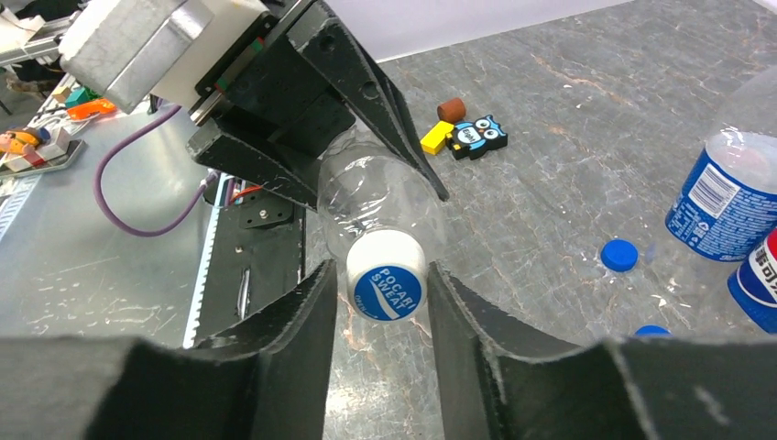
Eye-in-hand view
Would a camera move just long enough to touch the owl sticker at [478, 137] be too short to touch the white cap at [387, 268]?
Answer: no
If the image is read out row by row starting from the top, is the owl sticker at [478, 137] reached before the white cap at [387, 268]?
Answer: yes
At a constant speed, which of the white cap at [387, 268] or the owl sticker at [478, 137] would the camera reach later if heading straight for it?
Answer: the owl sticker
